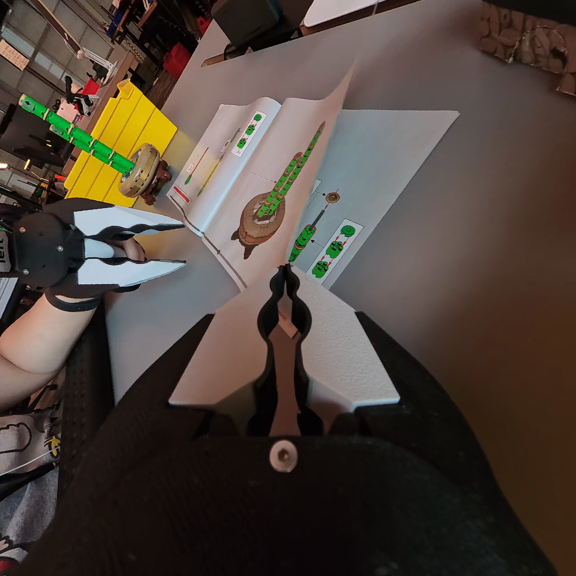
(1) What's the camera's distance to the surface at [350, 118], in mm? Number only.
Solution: 203
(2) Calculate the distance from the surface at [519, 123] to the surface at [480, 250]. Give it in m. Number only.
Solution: 0.071
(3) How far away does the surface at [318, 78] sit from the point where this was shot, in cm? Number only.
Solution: 25.1
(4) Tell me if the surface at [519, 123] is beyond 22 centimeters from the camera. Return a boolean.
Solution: false
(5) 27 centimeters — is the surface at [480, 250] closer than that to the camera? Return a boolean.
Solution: true
